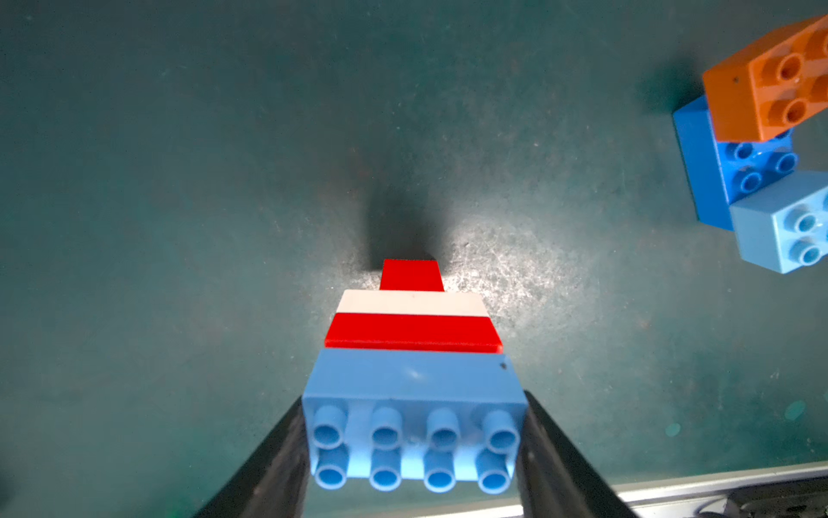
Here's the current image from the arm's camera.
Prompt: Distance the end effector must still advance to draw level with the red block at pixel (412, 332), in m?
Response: 0.010 metres

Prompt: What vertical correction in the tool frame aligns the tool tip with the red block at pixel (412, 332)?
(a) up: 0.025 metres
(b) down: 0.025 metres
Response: (a) up: 0.025 metres

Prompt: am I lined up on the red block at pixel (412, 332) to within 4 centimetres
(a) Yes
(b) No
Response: (a) Yes

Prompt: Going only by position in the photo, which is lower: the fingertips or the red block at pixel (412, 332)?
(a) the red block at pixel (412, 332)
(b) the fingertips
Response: (b) the fingertips

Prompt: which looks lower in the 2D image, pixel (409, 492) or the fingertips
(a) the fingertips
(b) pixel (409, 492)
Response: (b) pixel (409, 492)

